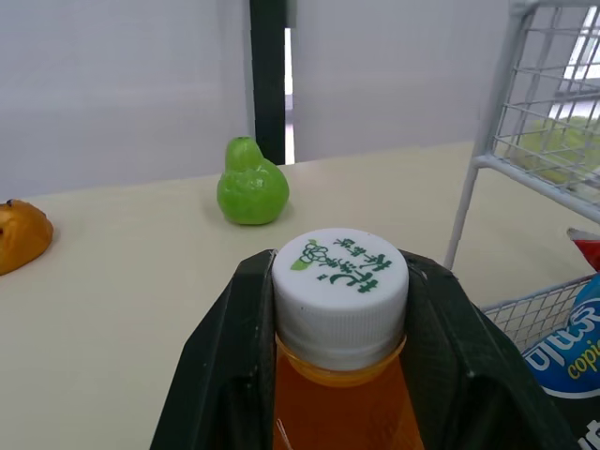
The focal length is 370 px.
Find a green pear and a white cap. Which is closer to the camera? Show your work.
Green pear: pixel (251, 183), depth ≈ 36.2 cm
White cap: pixel (339, 279), depth ≈ 7.7 cm
Compare the depths: 7.7 < 36.2
Closer: white cap
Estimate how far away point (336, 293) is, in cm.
7.3
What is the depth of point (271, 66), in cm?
58.1
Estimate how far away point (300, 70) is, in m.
0.628
